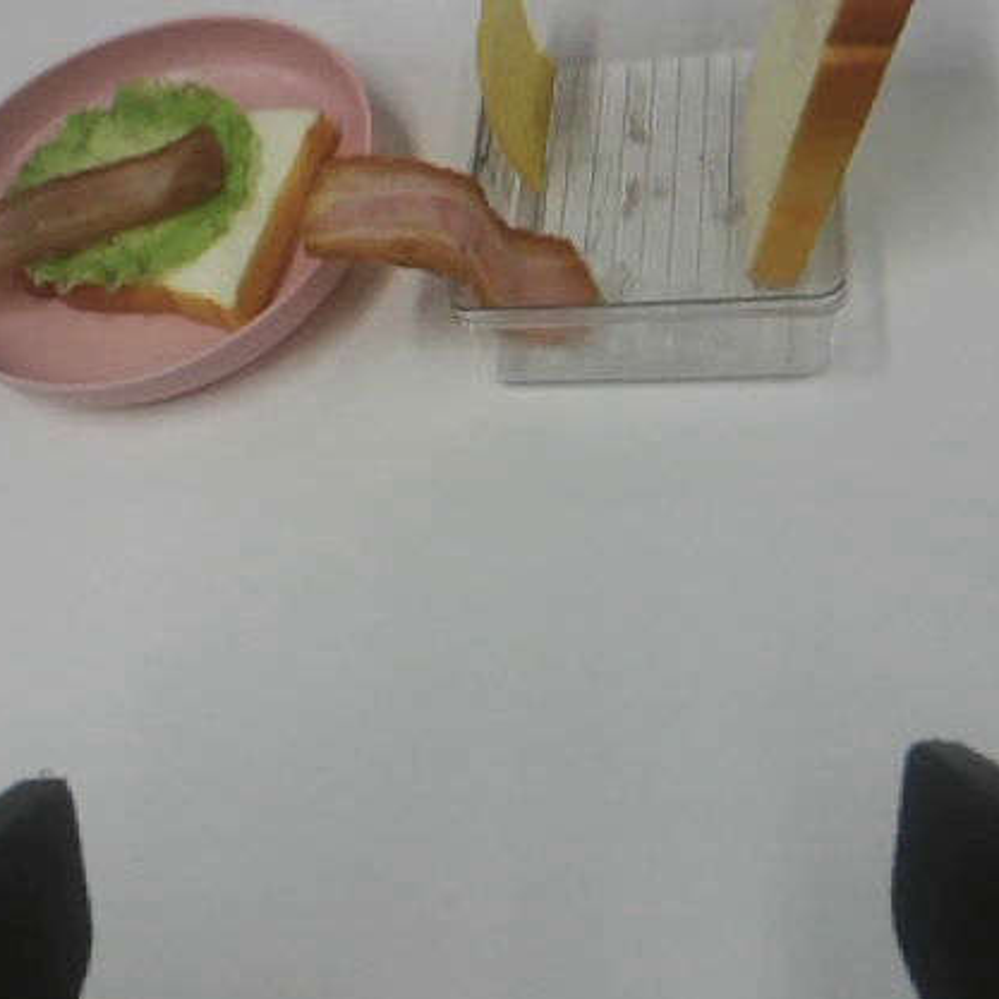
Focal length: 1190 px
- does the orange crust at (137, 298) fall within 1000 mm of gripper tips
- yes
- Before grasping the bread slice at (221, 288), does the gripper need to go left?
- yes
- How far across, left or right, is the plate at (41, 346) from the jaws? A rough figure will do.
- 168 mm to the left
- how far do I still have to push forward to be even with the bread slice at (221, 288)
A rough figure will do.
- 369 mm
- How deep is the plate relative to the fingertips, in the gripper's pointing direction? A rough figure will do.
- 392 mm
